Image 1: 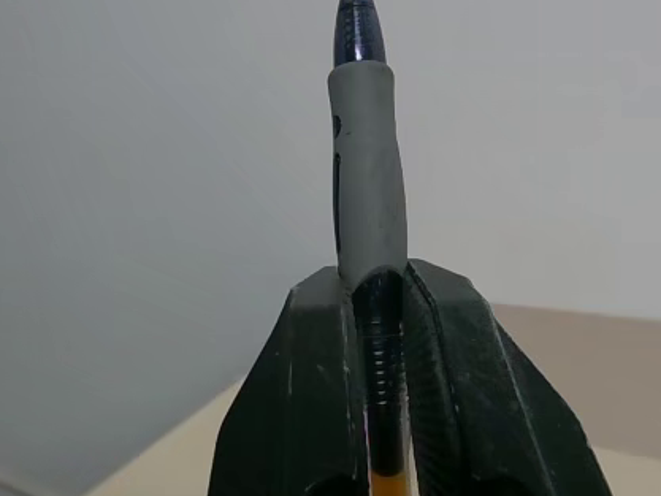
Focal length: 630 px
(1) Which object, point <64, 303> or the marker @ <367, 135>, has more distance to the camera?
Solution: point <64, 303>
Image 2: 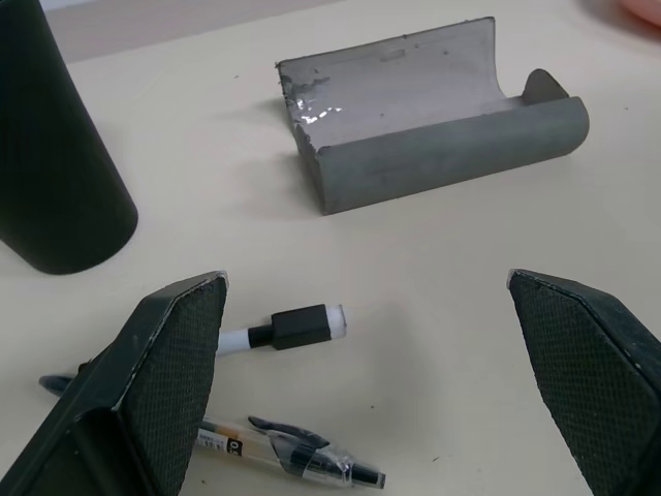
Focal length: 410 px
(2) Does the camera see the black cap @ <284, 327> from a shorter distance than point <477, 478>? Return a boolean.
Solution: False
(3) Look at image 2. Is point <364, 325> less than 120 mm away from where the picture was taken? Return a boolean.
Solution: False
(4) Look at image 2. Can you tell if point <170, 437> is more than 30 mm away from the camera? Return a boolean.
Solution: True
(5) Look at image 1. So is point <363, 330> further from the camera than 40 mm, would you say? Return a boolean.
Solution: True
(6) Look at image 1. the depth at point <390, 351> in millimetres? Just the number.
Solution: 93
